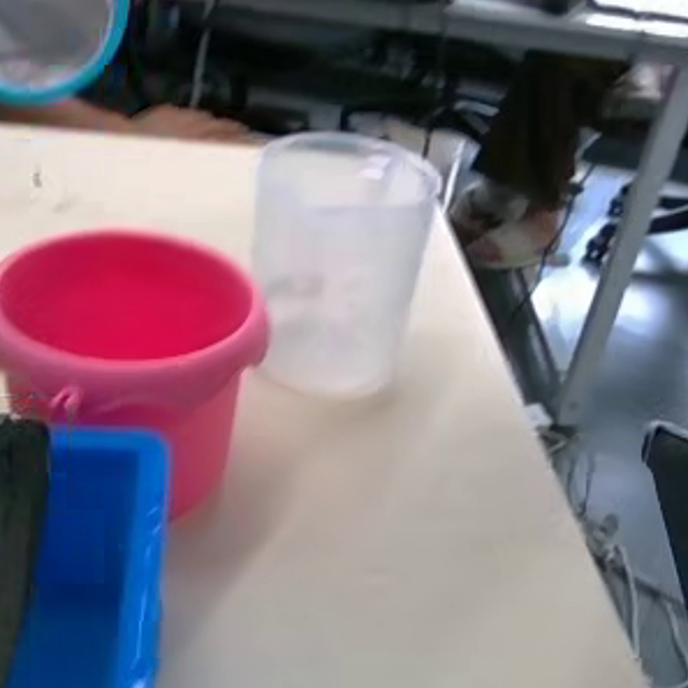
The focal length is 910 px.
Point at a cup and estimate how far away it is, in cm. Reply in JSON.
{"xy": [318, 276], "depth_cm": 43.0}
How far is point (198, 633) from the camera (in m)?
0.327
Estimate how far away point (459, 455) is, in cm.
43.9
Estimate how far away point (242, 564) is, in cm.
35.9
